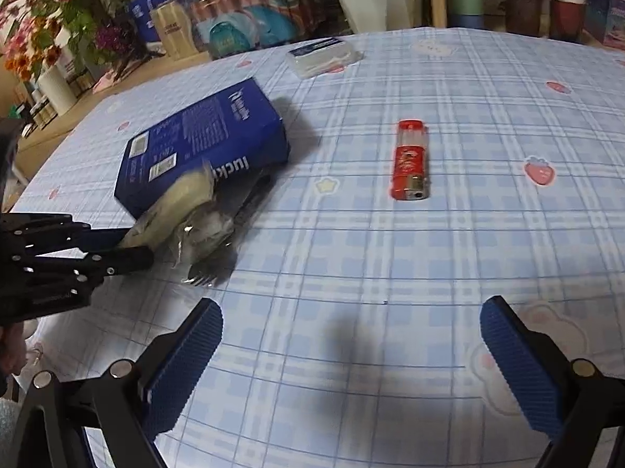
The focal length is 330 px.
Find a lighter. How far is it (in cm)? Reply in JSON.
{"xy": [409, 184], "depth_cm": 21.3}
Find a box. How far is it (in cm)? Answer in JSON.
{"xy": [234, 130], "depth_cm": 23.7}
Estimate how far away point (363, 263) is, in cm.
18.9
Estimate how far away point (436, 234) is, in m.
0.195
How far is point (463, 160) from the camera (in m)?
0.235
